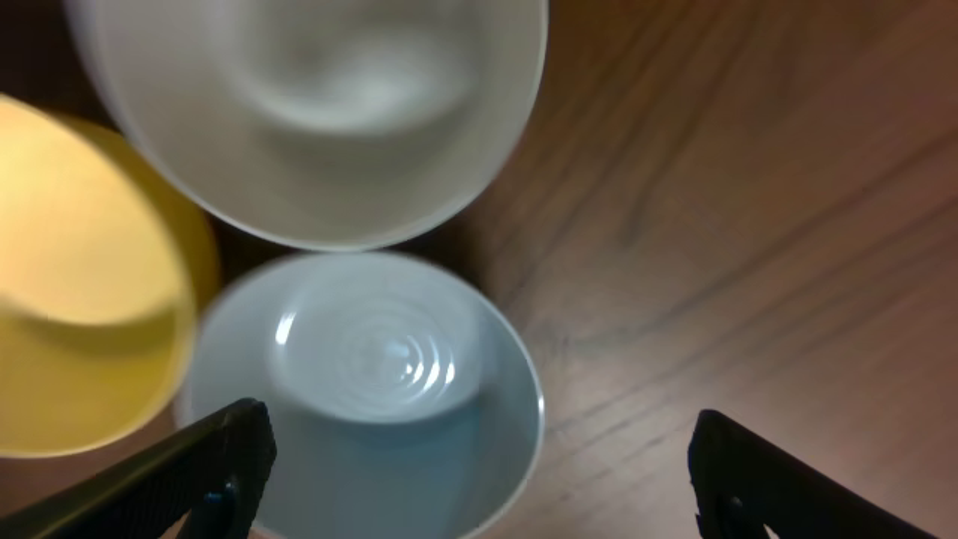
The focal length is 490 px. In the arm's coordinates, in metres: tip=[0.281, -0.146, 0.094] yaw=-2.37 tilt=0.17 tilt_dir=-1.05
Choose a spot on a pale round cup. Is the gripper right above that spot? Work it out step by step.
Pale round cup: at (413, 473)
Where the gripper would land: (464, 287)
Offset right in the picture ≈ -0.022 m
Offset up in the picture ≈ -0.080 m
Picture right, in the arm's axes = (cos(yaw), sin(yaw)) = (cos(-2.37), sin(-2.37)) = (-0.717, -0.697)
Picture up, in the arm's axes = (-sin(yaw), cos(yaw)) = (0.697, -0.717)
Move = offset right × picture right + offset up × picture up = -0.022 × (-0.717, -0.697) + (-0.080) × (0.697, -0.717) = (-0.040, 0.073) m
Goal = tip + move = (0.281, -0.146) + (-0.040, 0.073) = (0.241, -0.073) m
Length of the move = √((-0.040)² + 0.073²) = 0.083 m
Lined up (within 0.02 m)? 0.083 ≥ 0.02, so no
